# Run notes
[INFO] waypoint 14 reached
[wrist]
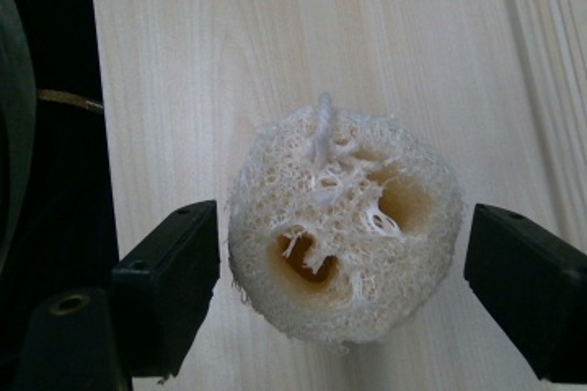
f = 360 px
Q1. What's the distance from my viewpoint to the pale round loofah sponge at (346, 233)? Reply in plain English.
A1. Seen from the camera, the pale round loofah sponge at (346, 233) lies at a depth of 9.0 centimetres.

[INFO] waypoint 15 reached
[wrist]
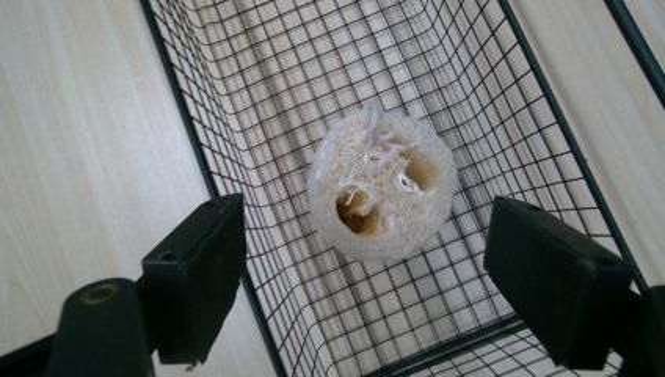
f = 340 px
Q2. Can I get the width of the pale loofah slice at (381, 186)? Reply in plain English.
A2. Edge to edge, the pale loofah slice at (381, 186) spans 6.0 centimetres.

